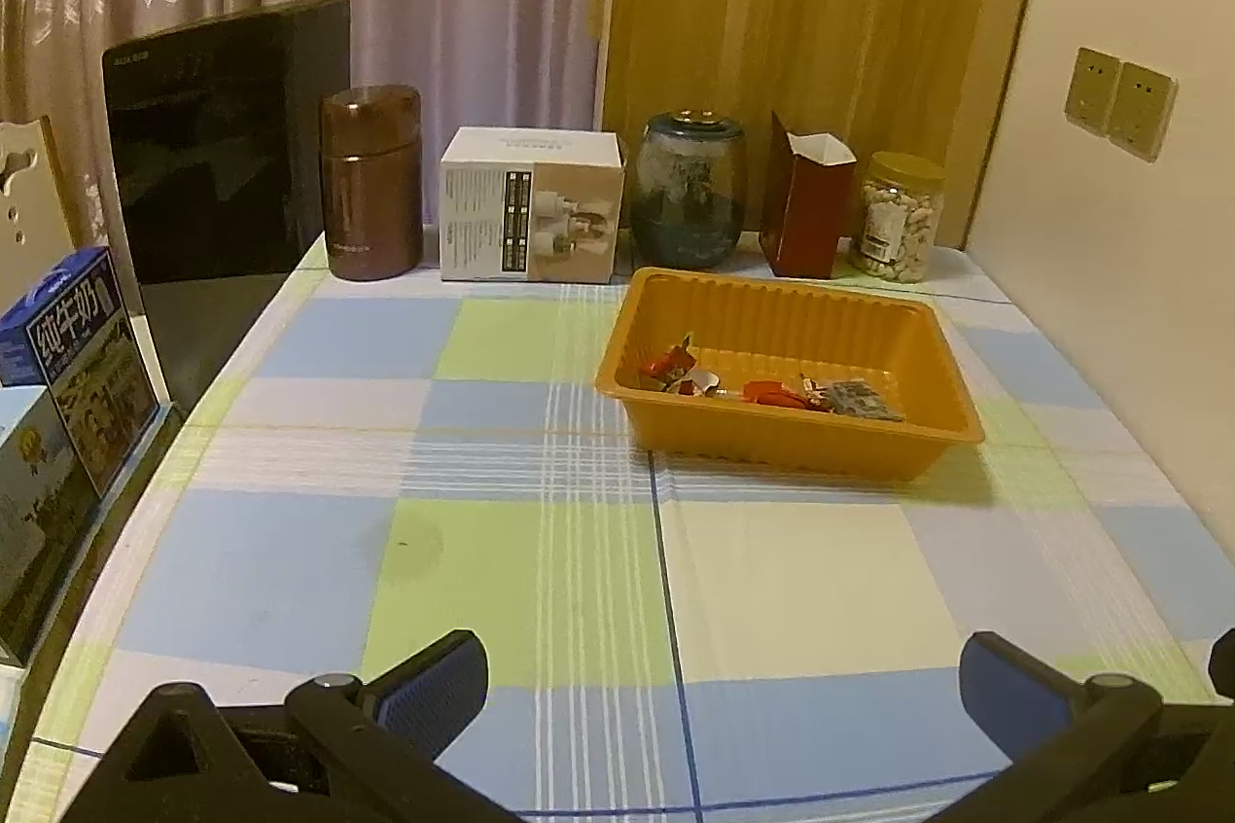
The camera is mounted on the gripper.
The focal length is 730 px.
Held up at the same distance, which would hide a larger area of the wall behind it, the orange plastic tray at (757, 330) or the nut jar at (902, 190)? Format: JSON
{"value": "the orange plastic tray"}
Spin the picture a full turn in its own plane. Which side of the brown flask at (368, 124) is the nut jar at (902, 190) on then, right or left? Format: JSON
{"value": "right"}
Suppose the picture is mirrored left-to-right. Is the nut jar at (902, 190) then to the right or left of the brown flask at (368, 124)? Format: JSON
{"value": "left"}
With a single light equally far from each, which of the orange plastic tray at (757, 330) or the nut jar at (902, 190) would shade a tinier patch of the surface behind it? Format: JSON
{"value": "the nut jar"}
